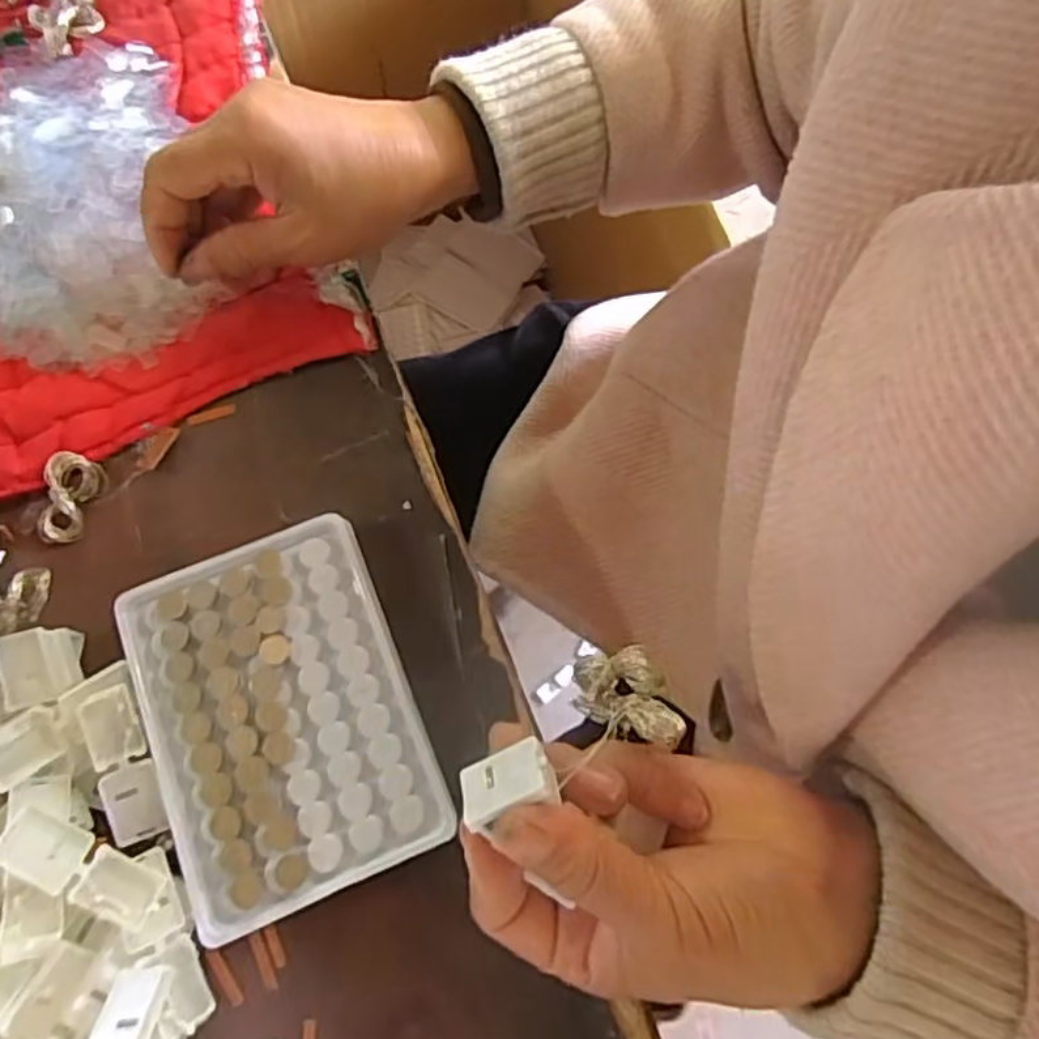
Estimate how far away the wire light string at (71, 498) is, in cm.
33.6
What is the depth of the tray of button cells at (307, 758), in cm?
30.3
